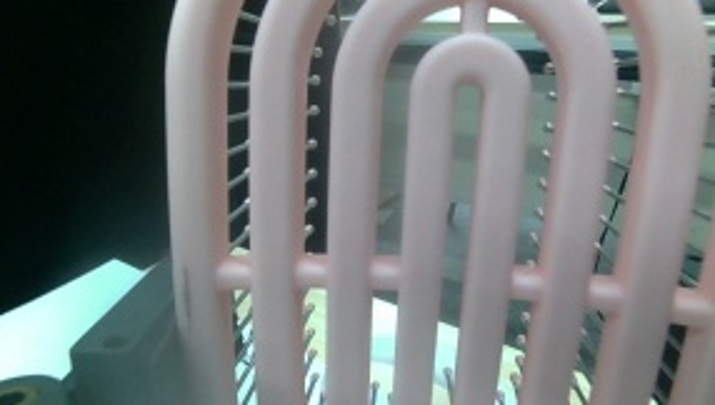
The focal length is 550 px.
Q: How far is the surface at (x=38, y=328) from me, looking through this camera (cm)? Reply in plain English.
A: The surface at (x=38, y=328) sits 41.5 cm from the camera.
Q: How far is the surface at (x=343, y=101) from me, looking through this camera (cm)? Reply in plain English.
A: The surface at (x=343, y=101) sits 6.3 cm from the camera.
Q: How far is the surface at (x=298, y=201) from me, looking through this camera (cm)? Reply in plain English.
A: The surface at (x=298, y=201) sits 6.7 cm from the camera.
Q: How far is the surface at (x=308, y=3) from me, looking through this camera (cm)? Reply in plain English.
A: The surface at (x=308, y=3) sits 6.5 cm from the camera.
